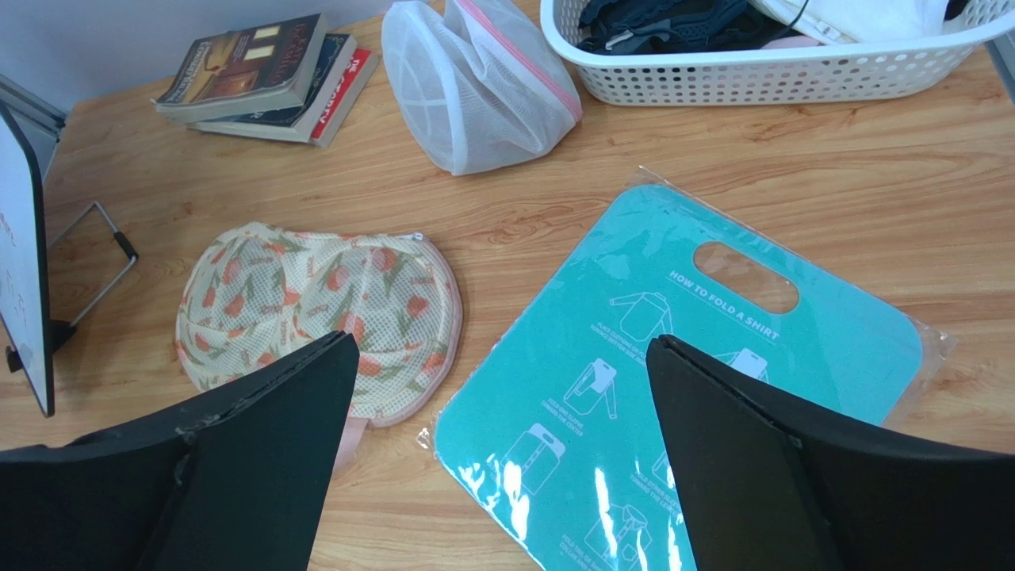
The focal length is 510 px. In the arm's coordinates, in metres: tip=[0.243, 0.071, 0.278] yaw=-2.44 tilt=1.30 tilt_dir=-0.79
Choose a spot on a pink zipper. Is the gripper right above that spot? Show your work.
Pink zipper: at (572, 104)
Going straight down, the gripper lands at: (601, 440)
Error right in the image ~ 0.003 m
Error up in the image ~ 0.279 m
Image right, in the arm's axes = (cos(yaw), sin(yaw)) = (cos(-2.44), sin(-2.44)) = (-0.764, -0.645)
Image up, in the arm's axes = (-sin(yaw), cos(yaw)) = (0.645, -0.764)
Move = error right * image right + error up * image up = 0.003 * (-0.764, -0.645) + 0.279 * (0.645, -0.764) = (0.178, -0.215) m
Target = tip + move = (0.243, 0.071) + (0.178, -0.215) = (0.421, -0.144) m
Length of the move = sqrt(0.178**2 + (-0.215)**2) = 0.279 m
Lined up (within 0.02 m)? 0.279 >= 0.02, so no
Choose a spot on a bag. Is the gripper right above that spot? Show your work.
Bag: at (477, 74)
Going straight down, the gripper lands at: (601, 440)
Error right in the image ~ -0.065 m
Error up in the image ~ 0.275 m
Image right, in the arm's axes = (cos(yaw), sin(yaw)) = (cos(-2.44), sin(-2.44)) = (-0.764, -0.645)
Image up, in the arm's axes = (-sin(yaw), cos(yaw)) = (0.645, -0.764)
Move = error right * image right + error up * image up = -0.065 * (-0.764, -0.645) + 0.275 * (0.645, -0.764) = (0.227, -0.168) m
Target = tip + move = (0.243, 0.071) + (0.227, -0.168) = (0.470, -0.097) m
Length of the move = sqrt(0.227**2 + (-0.168)**2) = 0.282 m
Lined up (within 0.02 m)? 0.282 >= 0.02, so no
